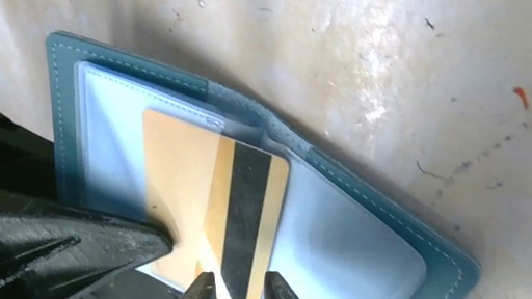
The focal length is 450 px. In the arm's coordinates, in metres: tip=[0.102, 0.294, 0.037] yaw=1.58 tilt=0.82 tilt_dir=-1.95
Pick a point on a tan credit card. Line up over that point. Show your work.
Tan credit card: pixel (214, 180)
Where the gripper would land: (275, 255)
Offset right in the picture ≈ -0.024 m
Offset up in the picture ≈ 0.024 m
Picture right, in the arm's axes = (cos(yaw), sin(yaw)) = (cos(1.58), sin(1.58)) = (-0.009, 1.000)
Picture up, in the arm's axes = (-sin(yaw), cos(yaw)) = (-1.000, -0.009)
Move = offset right · picture right + offset up · picture up = -0.024 · (-0.009, 1.000) + 0.024 · (-1.000, -0.009) = (-0.024, -0.024) m
Goal = tip + move = (0.102, 0.294) + (-0.024, -0.024) = (0.078, 0.270) m
Length of the move = √((-0.024)² + (-0.024)²) = 0.034 m
Lined up already (within 0.02 m)? 0.034 ≥ 0.02, so no
